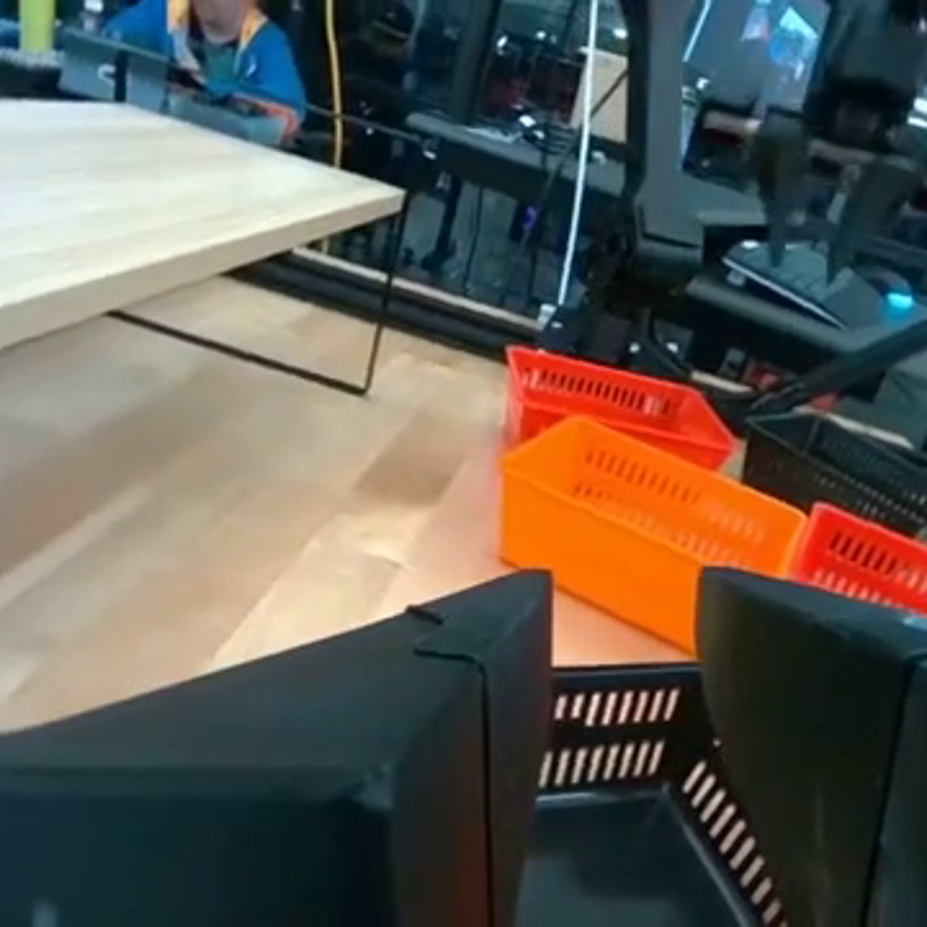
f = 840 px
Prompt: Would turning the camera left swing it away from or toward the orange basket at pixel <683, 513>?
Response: away from

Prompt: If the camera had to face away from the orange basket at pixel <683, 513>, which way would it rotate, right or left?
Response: left

